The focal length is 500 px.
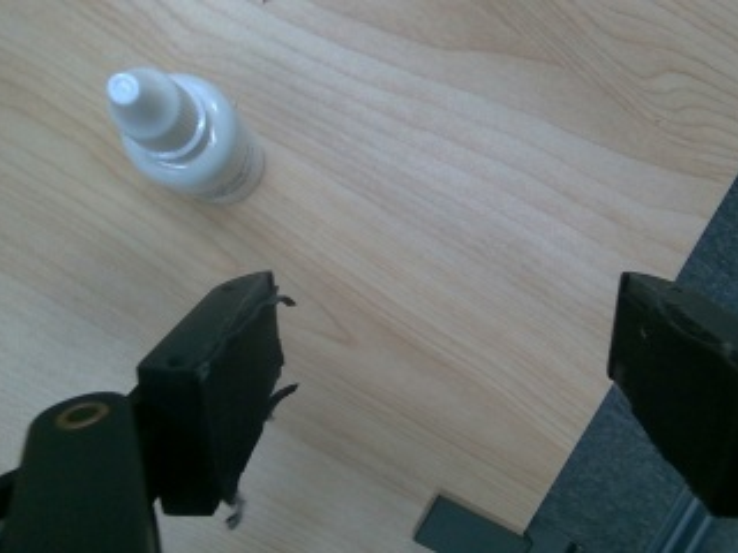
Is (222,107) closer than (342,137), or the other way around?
(222,107)

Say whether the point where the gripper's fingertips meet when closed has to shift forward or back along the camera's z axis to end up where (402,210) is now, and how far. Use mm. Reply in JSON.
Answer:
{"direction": "forward", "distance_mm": 78}

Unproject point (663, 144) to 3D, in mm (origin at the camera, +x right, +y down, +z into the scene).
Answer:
(118, -53, 192)

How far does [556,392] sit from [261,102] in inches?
6.24

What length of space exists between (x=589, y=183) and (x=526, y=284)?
4.7cm

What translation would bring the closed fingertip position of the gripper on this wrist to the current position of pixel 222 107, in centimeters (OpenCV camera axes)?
(-5.6, -5.1, 2.4)

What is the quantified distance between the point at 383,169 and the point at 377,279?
0.042 meters

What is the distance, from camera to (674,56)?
19.1cm

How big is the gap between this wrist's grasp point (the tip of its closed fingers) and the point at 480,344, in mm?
88

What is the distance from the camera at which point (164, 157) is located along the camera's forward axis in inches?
5.01

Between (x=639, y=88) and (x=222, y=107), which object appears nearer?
(x=222, y=107)

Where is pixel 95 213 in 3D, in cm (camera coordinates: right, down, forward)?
(-9.7, -2.3, 18.5)

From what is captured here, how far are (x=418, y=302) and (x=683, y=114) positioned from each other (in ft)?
0.431

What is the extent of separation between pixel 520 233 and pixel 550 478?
0.099 m

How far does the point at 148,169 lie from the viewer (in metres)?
0.135

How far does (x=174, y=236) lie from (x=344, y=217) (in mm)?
62

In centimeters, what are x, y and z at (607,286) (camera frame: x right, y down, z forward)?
(9.6, 0.4, 19.4)

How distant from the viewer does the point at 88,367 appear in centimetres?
18.8

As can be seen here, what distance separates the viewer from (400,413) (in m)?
0.193

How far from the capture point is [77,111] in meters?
0.183

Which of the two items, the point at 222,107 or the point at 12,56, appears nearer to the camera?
the point at 222,107

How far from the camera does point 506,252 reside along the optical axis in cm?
19.2

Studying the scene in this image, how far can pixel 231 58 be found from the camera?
0.604 feet

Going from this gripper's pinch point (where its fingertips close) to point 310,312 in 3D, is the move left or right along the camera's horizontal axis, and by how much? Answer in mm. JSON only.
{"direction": "left", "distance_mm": 39}

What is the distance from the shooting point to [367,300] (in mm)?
190
